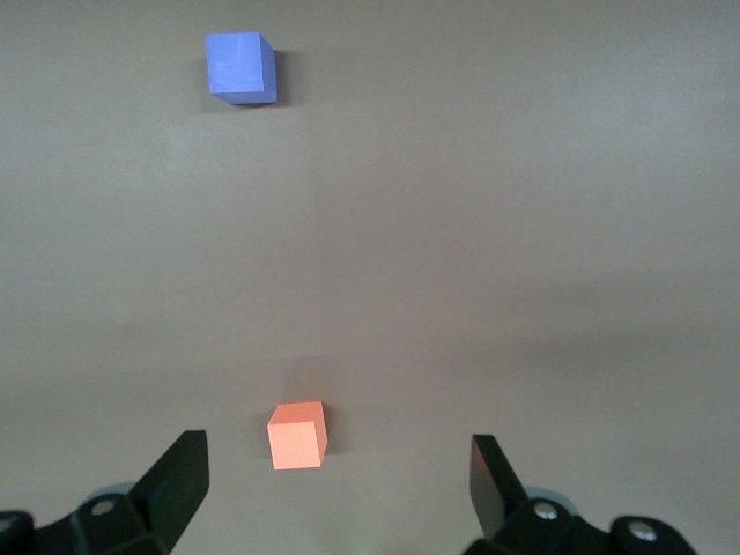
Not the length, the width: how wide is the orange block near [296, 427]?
70 millimeters
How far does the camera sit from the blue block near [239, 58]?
475 millimeters
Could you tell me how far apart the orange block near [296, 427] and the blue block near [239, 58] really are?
429 millimeters
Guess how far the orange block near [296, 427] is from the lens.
553 millimeters
